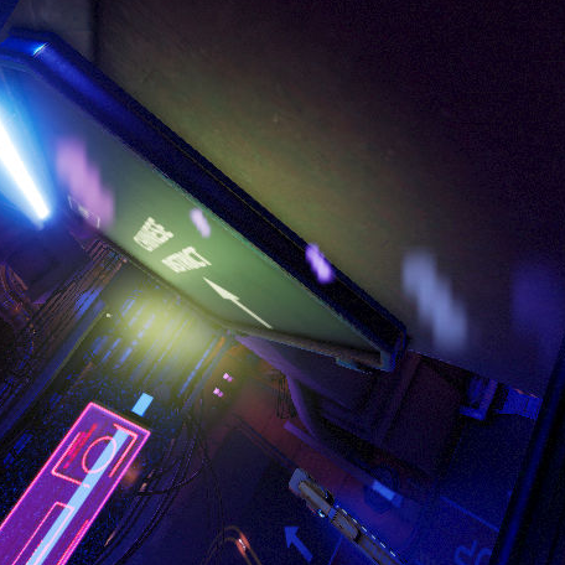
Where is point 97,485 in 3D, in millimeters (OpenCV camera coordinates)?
(-6041, 6459, 13154)

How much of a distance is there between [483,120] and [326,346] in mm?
4641

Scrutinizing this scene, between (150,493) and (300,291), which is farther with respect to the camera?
(150,493)

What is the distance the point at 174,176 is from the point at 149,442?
12.9 m

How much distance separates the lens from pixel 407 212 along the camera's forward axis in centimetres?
350

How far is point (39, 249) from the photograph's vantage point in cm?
1365

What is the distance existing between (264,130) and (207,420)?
125ft

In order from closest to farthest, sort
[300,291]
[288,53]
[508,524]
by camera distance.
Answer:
[508,524]
[288,53]
[300,291]

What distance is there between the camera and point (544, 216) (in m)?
2.76

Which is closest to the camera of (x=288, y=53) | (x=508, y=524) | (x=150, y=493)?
(x=508, y=524)

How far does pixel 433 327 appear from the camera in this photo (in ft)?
17.8

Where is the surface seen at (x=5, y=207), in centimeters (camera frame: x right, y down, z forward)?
(-967, -263, 1288)

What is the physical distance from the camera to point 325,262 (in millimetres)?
4308

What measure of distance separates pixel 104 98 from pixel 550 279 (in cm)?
407

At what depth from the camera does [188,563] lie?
28.9m

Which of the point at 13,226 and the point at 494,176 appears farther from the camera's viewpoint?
the point at 13,226

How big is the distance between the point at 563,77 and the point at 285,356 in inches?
569

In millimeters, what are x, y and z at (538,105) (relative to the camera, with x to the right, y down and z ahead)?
(1328, -934, 2095)

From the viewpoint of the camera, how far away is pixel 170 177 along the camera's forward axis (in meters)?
3.58

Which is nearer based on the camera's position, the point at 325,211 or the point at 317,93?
the point at 317,93

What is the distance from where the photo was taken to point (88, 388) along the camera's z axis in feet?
40.7

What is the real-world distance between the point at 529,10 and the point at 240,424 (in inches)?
1392

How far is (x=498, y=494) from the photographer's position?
54.6ft
